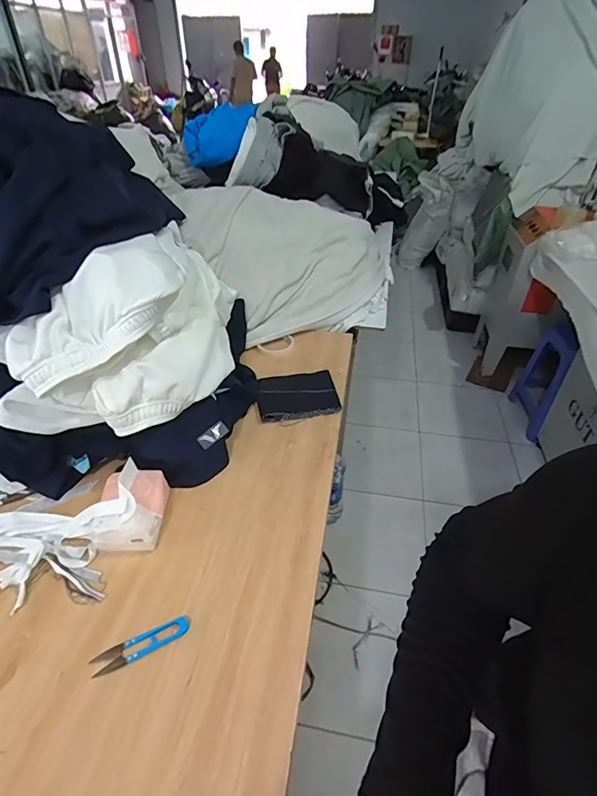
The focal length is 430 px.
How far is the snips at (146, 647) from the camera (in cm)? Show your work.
Endpoints: (91, 664), (190, 619)
Actual size ≈ 14.0 cm
Apparent size = √((190 - 91)² + (664 - 619)²) = 109 px
Distance = focal length × actual size / apparent size = 430 × 14.0 / 109 = 55.2 cm
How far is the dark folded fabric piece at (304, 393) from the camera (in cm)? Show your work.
Endpoints: (256, 402), (337, 392)
Actual size ≈ 18.0 cm
Apparent size = √((337 - 256)² + (402 - 392)²) = 82 px
Distance = focal length × actual size / apparent size = 430 × 18.0 / 82 = 94.4 cm
